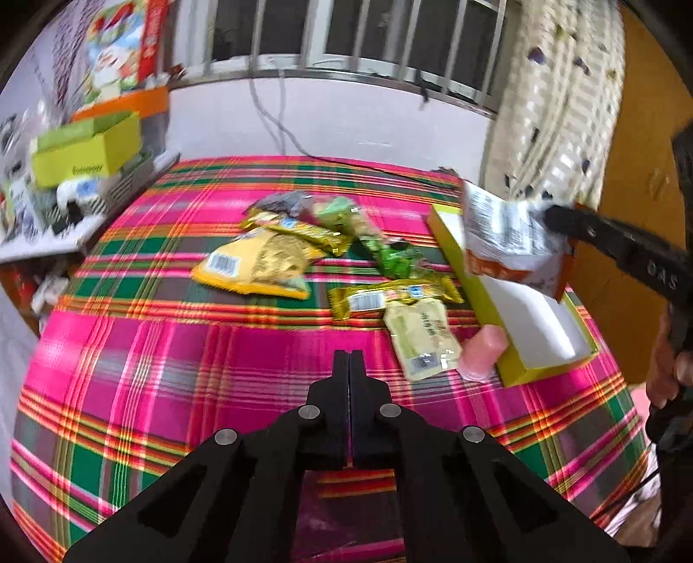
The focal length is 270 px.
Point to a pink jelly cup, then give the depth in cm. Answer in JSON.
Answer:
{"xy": [483, 351], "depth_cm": 19.3}

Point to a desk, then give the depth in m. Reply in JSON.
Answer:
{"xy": [130, 347], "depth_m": 0.176}

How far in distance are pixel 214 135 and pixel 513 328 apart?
33.13 inches

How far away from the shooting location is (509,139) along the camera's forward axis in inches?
23.61

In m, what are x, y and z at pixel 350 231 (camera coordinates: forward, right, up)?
(0.294, 0.007, 0.067)

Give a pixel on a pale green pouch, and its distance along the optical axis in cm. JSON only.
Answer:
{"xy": [422, 338], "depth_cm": 20.8}

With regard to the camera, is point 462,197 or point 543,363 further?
point 543,363

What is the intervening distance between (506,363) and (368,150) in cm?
71.0

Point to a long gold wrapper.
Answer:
(299,230)

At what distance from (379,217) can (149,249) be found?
0.322 meters

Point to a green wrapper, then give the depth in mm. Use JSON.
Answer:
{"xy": [394, 260], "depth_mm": 266}

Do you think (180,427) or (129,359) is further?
(129,359)

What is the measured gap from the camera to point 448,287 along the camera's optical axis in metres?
0.265

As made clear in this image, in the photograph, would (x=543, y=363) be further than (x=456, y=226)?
No

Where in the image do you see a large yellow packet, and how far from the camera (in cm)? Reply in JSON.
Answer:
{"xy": [260, 264], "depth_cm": 20.2}

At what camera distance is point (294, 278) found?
0.699 ft

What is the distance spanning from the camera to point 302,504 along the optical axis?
12.5cm

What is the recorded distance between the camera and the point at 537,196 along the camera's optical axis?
2.335ft

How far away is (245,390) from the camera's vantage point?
176mm

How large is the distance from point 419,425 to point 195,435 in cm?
15.7

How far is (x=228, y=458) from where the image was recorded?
0.183ft

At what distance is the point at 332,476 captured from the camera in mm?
142

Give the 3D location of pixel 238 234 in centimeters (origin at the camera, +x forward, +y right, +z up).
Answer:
(30.6, -13.0, 7.0)
